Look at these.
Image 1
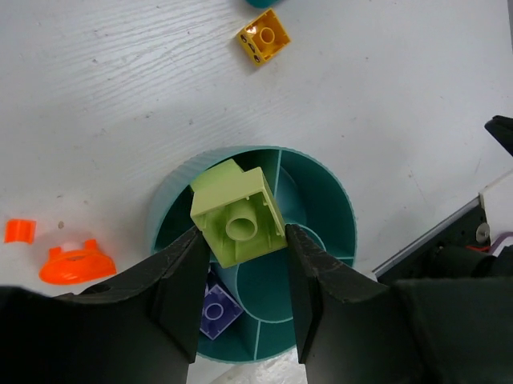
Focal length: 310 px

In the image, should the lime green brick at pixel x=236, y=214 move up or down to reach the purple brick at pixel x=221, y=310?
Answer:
down
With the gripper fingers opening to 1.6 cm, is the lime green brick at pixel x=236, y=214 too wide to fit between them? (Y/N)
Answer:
Y
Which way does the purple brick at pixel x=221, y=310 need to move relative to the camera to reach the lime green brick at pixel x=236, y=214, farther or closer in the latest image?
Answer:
closer
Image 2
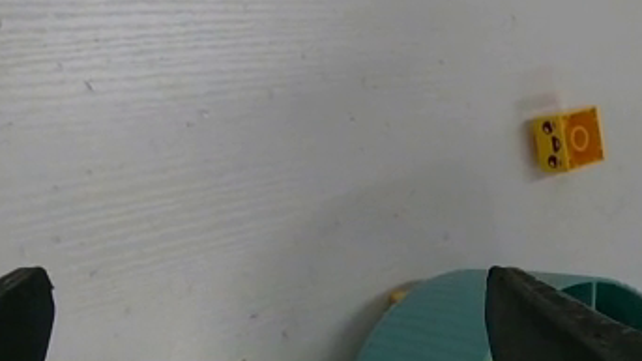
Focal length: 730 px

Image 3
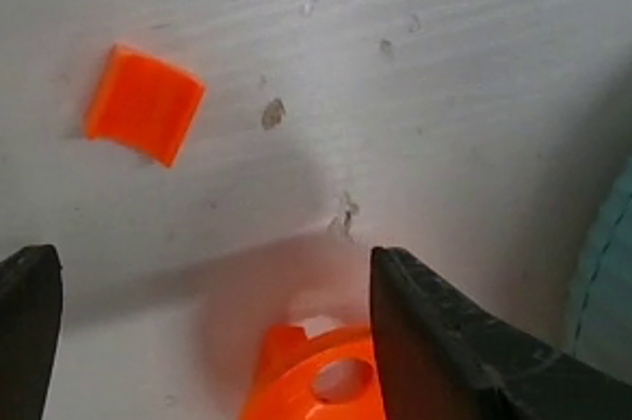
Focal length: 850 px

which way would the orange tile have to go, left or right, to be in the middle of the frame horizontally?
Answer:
right
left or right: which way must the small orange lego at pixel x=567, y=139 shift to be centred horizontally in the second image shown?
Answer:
left
